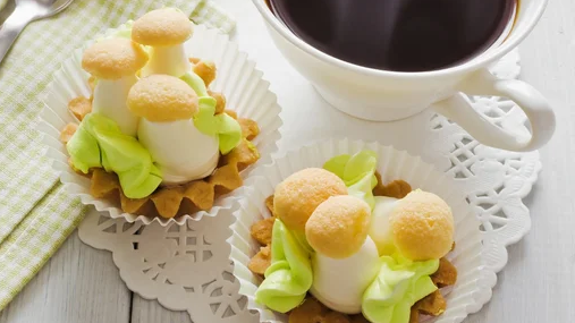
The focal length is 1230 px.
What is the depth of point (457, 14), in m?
0.42
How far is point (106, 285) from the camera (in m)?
0.40
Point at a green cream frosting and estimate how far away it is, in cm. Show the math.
Position in the image: (113, 155)
Opposite edges: (77, 128), (158, 186)
Apparent size = √((158 − 77)² + (186 − 128)²) = 100 px
Actual size ≈ 3.2 cm
Distance from the camera = focal length × actual size ÷ apparent size = 1230 × 3.2 ÷ 100 = 39.4 cm
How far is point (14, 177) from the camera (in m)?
0.42
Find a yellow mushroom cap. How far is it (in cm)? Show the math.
Position in the image: (305, 195)
Opposite edges: (277, 214), (336, 175)
Apparent size = √((336 − 277)² + (214 − 175)²) = 71 px
Actual size ≈ 2.1 cm
Distance from the camera = focal length × actual size ÷ apparent size = 1230 × 2.1 ÷ 71 = 36.4 cm
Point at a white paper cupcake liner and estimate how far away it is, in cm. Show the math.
Position in the image: (389, 172)
Opposite edges: (235, 213), (480, 272)
Apparent size = √((480 − 235)² + (272 − 213)²) = 252 px
Actual size ≈ 8.1 cm
Distance from the camera = focal length × actual size ÷ apparent size = 1230 × 8.1 ÷ 252 = 39.5 cm
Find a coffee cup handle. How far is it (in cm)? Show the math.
Position in the image: (488, 127)
Opposite edges: (434, 103), (555, 127)
Apparent size = √((555 − 434)² + (127 − 103)²) = 123 px
Actual size ≈ 3.9 cm
Distance from the camera = focal length × actual size ÷ apparent size = 1230 × 3.9 ÷ 123 = 39.0 cm
